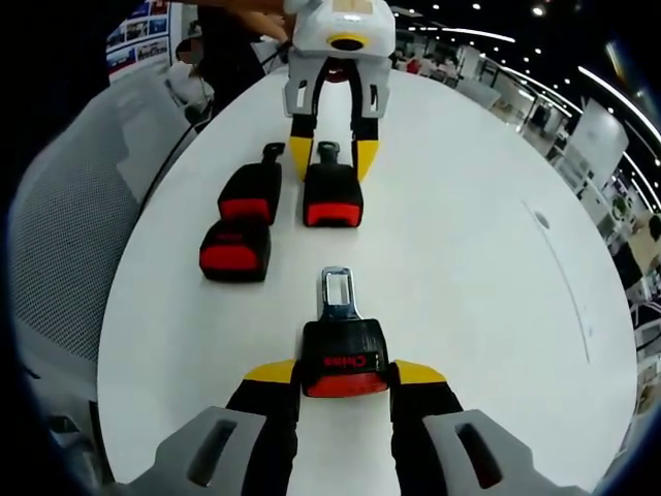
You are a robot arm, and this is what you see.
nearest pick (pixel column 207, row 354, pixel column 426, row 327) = Pixel column 207, row 354
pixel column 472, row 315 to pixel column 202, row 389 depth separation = 50 mm
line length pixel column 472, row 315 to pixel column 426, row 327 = 51 mm
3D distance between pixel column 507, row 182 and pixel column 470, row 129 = 261 mm
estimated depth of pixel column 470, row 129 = 461 mm
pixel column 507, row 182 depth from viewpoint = 317 mm
